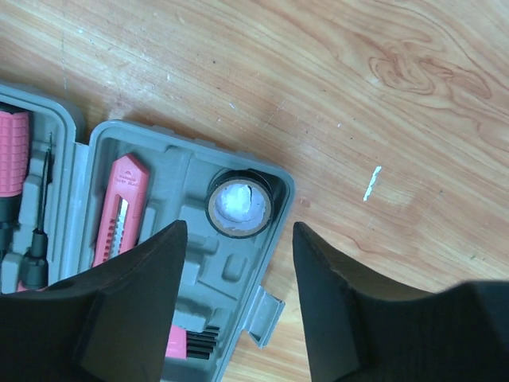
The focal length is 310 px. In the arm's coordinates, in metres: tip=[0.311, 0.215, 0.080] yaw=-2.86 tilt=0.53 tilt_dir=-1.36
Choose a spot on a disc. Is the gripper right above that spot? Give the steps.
Disc: pixel (238, 203)
Going straight down, the gripper lands at: (238, 195)
Error right in the picture ≈ 0.000 m
Error up in the picture ≈ -0.005 m
Picture right, in the arm's axes = (cos(yaw), sin(yaw)) = (cos(-2.86), sin(-2.86)) = (-0.961, -0.278)
Picture up, in the arm's axes = (-sin(yaw), cos(yaw)) = (0.278, -0.961)
Move = error right * picture right + error up * picture up = 0.000 * (-0.961, -0.278) + (-0.005) * (0.278, -0.961) = (-0.001, 0.005) m
Goal = tip + move = (0.311, 0.215) + (-0.001, 0.005) = (0.310, 0.220) m
Distance to move = sqrt((-0.001)^2 + 0.005^2) = 0.005 m
Lined up (within 0.02 m)? 0.005 < 0.02, so yes
